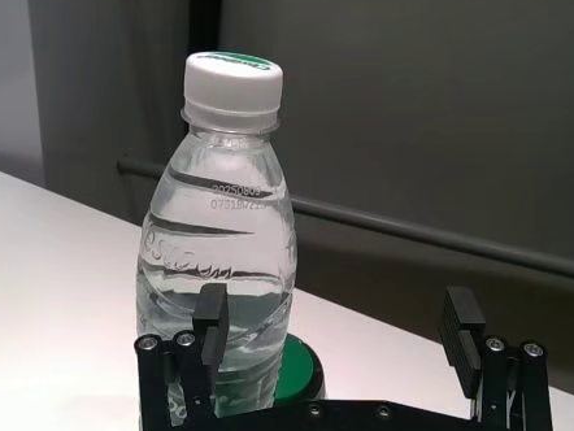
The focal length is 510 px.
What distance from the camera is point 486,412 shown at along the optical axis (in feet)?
0.409

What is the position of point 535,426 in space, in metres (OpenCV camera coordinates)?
(0.061, 0.052, 0.122)

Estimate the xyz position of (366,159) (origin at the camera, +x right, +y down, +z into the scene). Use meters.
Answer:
(0.128, -0.090, 0.818)

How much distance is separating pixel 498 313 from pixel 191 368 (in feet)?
2.768

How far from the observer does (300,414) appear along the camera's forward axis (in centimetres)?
10.9

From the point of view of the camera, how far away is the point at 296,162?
0.857 metres

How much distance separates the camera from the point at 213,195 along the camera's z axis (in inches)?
6.46

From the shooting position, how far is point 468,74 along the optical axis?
72.6 cm

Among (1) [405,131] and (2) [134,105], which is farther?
(1) [405,131]

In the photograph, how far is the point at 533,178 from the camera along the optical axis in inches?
29.75

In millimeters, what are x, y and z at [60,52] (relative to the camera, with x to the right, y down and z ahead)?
(-239, -172, 551)

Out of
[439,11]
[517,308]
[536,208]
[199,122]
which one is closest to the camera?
[199,122]

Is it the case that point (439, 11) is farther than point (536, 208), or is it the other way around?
point (536, 208)

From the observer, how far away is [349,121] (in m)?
0.802

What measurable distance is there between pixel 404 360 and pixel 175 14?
630 millimetres

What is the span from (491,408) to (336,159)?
72.1 centimetres

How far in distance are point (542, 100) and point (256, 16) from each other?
432mm

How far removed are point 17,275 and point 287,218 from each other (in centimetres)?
31.4

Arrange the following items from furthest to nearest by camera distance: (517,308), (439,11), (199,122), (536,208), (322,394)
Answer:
(517,308) > (536,208) > (439,11) > (322,394) > (199,122)

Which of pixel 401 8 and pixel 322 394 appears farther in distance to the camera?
pixel 401 8

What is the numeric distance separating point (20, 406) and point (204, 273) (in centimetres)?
20.7

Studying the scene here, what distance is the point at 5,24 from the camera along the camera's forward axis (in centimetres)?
50.7

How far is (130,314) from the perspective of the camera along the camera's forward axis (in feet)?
1.266
